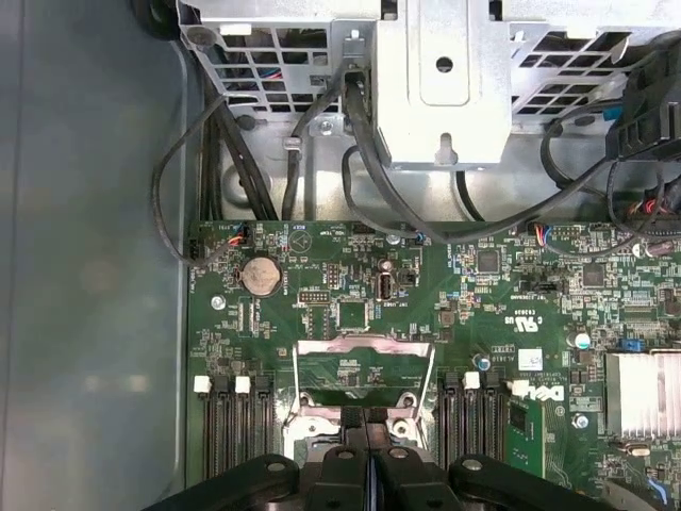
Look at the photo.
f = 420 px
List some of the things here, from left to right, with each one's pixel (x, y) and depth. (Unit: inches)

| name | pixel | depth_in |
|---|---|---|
| black cable | [159, 169] | 7.5 |
| black cable | [204, 203] | 9.5 |
| black memory slot | [208, 407] | 8.7 |
| black cable | [215, 191] | 9.6 |
| black memory slot | [221, 431] | 8.7 |
| black cable | [236, 146] | 9.3 |
| black memory slot | [264, 406] | 8.7 |
| black cable | [332, 93] | 8.1 |
| black cable | [353, 99] | 6.6 |
| black cable | [464, 196] | 9.2 |
| black memory slot | [472, 398] | 8.8 |
| black memory slot | [491, 428] | 8.7 |
| black memory slot | [501, 399] | 8.6 |
| green motherboard | [532, 345] | 8.9 |
| black cable | [553, 130] | 8.8 |
| black cable | [630, 240] | 8.6 |
| black cable | [641, 232] | 8.5 |
| silver aluminum heatsink | [644, 390] | 8.5 |

